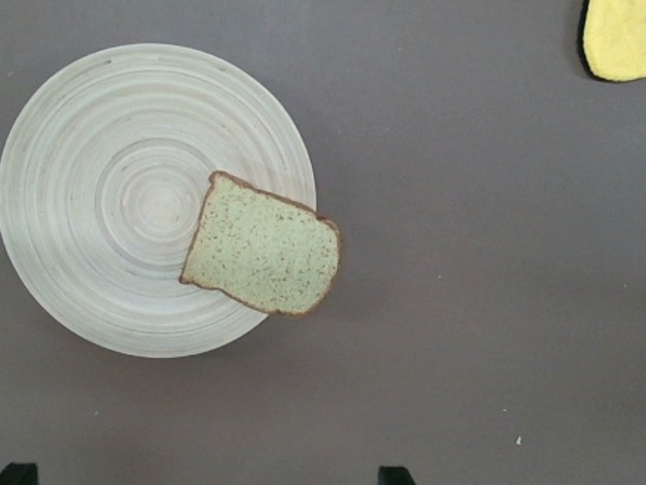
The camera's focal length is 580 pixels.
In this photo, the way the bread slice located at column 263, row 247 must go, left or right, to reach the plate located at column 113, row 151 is left.
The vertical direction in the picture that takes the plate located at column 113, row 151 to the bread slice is down.
